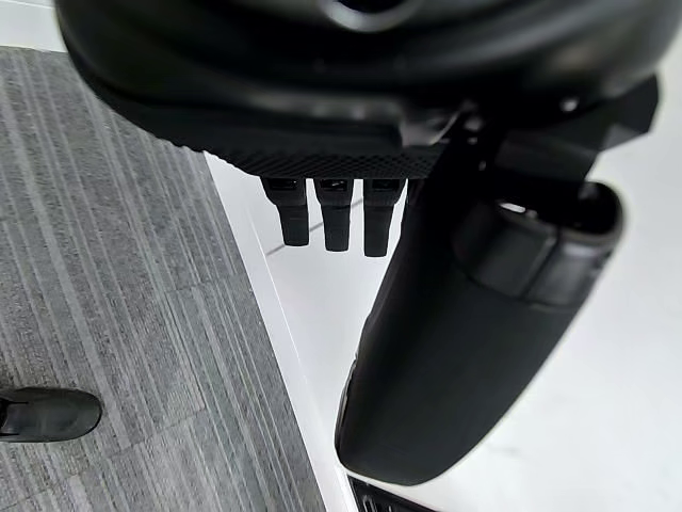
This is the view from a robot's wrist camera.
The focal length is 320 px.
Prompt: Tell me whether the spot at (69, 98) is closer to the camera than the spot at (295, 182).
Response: no

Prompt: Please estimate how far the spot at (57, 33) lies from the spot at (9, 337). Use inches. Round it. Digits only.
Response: 19

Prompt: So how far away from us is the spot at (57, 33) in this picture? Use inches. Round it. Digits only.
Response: 19

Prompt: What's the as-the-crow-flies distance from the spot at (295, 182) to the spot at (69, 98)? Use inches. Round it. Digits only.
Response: 26

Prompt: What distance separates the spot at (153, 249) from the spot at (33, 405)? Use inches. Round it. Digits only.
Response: 11

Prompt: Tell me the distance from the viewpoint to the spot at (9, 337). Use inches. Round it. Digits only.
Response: 17

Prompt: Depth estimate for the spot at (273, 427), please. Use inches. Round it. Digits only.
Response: 25

